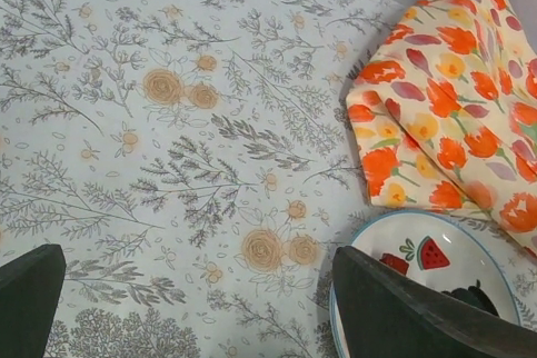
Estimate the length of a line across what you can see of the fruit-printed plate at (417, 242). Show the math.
True span ≈ 15.8 cm
Edge pixels: (372, 221), (510, 290)
Span in pixels = √((510 − 372)² + (290 − 221)²) = 154 px
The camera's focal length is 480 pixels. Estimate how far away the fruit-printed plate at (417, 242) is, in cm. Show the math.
Depth = focal length × true span ÷ span in pixels = 480 × 15.8 ÷ 154 = 49.2 cm
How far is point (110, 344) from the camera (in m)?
0.375
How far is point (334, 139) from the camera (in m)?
0.498
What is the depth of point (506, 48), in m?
0.577
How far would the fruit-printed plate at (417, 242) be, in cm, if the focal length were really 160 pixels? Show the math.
Depth = focal length × true span ÷ span in pixels = 160 × 15.8 ÷ 154 = 16.4 cm
